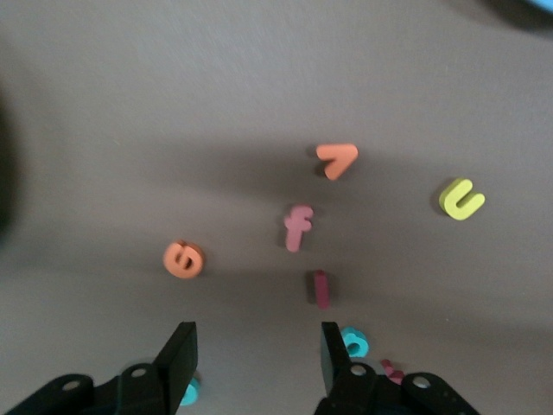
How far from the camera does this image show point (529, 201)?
0.23 metres

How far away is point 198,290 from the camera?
24.5 cm

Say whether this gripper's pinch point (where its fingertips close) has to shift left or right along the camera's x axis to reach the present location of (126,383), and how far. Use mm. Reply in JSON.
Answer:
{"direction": "left", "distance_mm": 39}

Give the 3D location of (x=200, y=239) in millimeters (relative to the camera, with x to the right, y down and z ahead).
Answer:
(-54, 19, 233)

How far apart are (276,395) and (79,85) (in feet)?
0.89

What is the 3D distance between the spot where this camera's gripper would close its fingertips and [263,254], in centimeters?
8.0

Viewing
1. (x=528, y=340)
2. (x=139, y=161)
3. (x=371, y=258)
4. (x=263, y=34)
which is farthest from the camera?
(x=528, y=340)

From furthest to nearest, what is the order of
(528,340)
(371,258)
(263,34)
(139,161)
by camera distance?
(528,340), (371,258), (139,161), (263,34)

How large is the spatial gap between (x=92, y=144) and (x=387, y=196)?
196 millimetres

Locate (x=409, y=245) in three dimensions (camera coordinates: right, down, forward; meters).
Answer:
(0.093, 0.024, 0.238)

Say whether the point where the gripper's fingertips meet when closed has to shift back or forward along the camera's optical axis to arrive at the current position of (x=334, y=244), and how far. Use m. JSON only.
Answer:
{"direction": "forward", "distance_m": 0.072}

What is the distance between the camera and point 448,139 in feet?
0.71

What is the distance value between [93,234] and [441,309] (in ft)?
0.85

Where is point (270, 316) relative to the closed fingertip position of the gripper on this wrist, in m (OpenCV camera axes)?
(0.003, 0.017, 0.089)

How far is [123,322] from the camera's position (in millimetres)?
252

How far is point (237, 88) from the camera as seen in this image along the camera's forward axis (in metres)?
0.20

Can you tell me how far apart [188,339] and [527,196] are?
236 millimetres

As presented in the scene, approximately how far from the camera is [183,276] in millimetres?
234

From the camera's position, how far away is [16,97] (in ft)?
0.66

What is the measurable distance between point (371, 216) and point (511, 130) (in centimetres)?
10.4

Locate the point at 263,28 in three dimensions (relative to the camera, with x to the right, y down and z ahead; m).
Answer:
(-0.009, -0.106, 0.194)

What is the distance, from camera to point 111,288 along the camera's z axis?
24.3cm

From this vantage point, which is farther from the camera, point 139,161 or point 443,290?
point 443,290

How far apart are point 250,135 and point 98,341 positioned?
0.648 feet

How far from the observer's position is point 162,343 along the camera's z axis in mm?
259

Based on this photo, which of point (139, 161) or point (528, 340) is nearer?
point (139, 161)

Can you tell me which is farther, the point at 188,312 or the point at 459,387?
the point at 459,387
